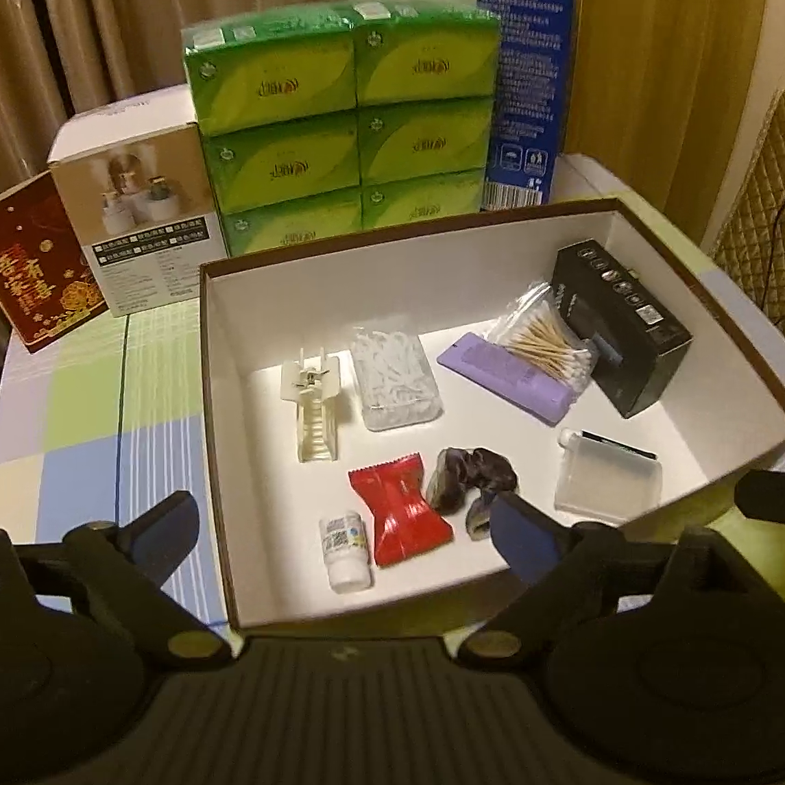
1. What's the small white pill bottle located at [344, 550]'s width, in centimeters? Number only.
2.9
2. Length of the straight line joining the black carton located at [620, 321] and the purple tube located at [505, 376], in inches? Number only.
3.9
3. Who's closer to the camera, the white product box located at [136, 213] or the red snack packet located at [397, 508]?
red snack packet
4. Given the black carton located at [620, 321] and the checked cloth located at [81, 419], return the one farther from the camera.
checked cloth
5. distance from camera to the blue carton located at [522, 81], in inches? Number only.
16.3
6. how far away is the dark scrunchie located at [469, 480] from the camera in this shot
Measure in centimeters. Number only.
32.0
